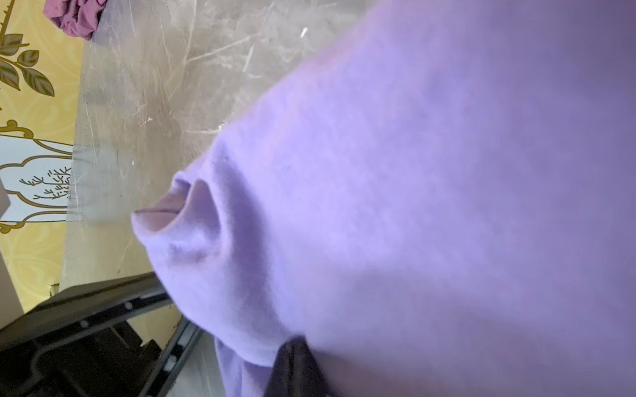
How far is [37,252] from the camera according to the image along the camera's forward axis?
0.475m

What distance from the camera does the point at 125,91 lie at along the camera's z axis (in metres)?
0.245

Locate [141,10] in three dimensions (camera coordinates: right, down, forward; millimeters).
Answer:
(-142, -141, 222)

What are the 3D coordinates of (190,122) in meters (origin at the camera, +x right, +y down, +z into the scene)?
(-0.072, -0.040, 0.160)

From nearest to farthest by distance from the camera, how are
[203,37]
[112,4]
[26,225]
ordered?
[203,37]
[112,4]
[26,225]

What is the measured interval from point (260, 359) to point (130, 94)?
23.6cm

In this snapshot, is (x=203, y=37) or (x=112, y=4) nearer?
(x=203, y=37)

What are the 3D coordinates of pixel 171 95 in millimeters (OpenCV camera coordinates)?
(-93, -61, 180)

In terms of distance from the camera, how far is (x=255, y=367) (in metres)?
0.107

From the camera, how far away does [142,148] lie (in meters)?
0.215

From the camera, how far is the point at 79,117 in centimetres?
40.3

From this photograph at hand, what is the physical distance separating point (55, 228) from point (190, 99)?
0.515 metres

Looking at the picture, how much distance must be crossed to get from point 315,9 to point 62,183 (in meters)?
0.561

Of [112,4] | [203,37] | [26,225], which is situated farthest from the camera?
[26,225]

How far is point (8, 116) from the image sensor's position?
39.9 centimetres

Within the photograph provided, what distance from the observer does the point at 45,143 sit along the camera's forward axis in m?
0.433

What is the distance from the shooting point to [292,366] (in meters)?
0.082

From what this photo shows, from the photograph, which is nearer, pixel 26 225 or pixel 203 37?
pixel 203 37

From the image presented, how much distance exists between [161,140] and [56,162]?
0.418 m

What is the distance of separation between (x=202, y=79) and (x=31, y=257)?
566mm

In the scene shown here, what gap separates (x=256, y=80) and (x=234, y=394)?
11.9 centimetres

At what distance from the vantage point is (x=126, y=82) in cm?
24.4
